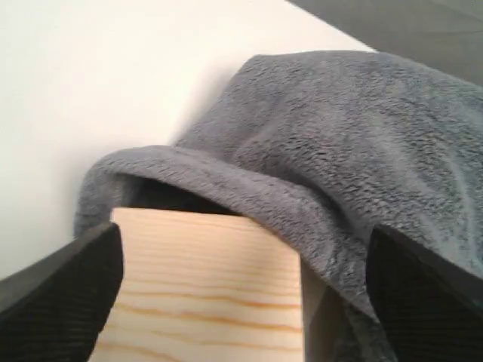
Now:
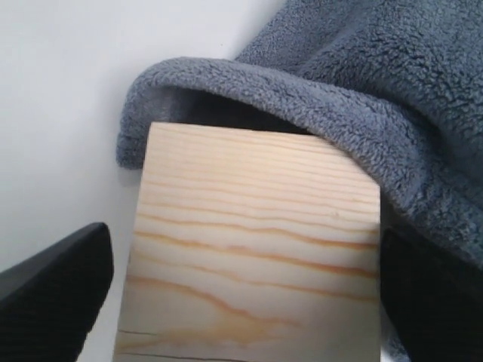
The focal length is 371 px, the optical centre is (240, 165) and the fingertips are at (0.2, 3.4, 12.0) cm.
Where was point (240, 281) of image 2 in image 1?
[191, 341]
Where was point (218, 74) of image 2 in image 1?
[167, 168]
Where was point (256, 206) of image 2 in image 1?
[203, 277]
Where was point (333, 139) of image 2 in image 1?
[262, 222]
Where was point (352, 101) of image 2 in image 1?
[275, 189]
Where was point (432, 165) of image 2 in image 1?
[338, 236]
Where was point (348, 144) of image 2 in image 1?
[273, 225]
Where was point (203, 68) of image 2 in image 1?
[153, 162]
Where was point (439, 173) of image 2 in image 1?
[344, 242]
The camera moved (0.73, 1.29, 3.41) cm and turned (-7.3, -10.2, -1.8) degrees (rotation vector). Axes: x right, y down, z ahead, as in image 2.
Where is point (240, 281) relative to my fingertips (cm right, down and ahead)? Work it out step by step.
In image 1: (191, 341)
Lens distortion: small, but the parallax is too slight for a reliable depth
Estimated depth: about 10.8 cm
Right of the camera = (x - centre x) * depth / focal length = (240 - 240) * 10.8 / 371 = 0.0 cm
Down from the camera = (y - centre y) * depth / focal length = (281 - 165) * 10.8 / 371 = 3.4 cm
Offset = (right, down, depth) - fingertips = (0.0, 3.4, 10.8) - (0.2, 3.4, 12.0) = (-0.2, 0.0, -1.2) cm
Between the fingers? yes
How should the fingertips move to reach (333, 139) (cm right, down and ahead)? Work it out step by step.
In image 1: (262, 222)
Lens distortion: small
Without the rotation = (262, 222) rotated by (7.3, 10.2, 1.8) degrees = (328, 177)
Parallax in y = 177 - 139 = 38 px
Pixels from centre = 177 - 165 = 12 px
Depth = (focal length * move down - pixels from centre * move ahead) / parallax = (371 * 1.29 - 12 * 3.41) / 38 = (478.59 - 40.92) / 38 = 437.67 / 38 = 11.5 cm
Right of the camera = (x - centre x) * depth / focal length = (333 - 240) * 11.5 / 371 = 2.9 cm
Down from the camera = (y - centre y) * depth / focal length = (139 - 165) * 11.5 / 371 = -0.8 cm
Offset = (right, down, depth) - fingertips = (2.9, -0.8, 11.5) - (0.2, 3.4, 12.0) = (2.7, -4.2, -0.5) cm
Between the fingers? no
